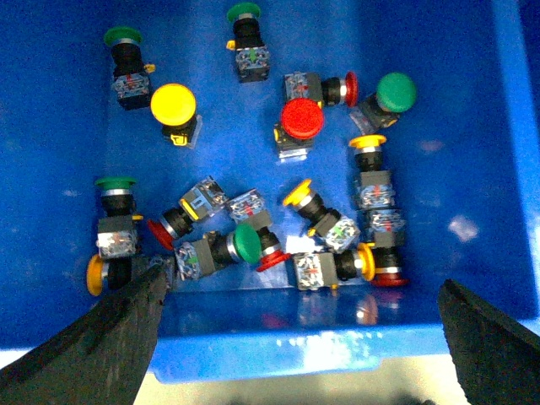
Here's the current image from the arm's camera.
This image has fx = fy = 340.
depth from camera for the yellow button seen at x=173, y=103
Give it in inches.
11.5
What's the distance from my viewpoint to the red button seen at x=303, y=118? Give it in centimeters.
29.7
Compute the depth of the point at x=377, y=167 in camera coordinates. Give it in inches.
13.7
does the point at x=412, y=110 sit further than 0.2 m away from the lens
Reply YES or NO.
YES
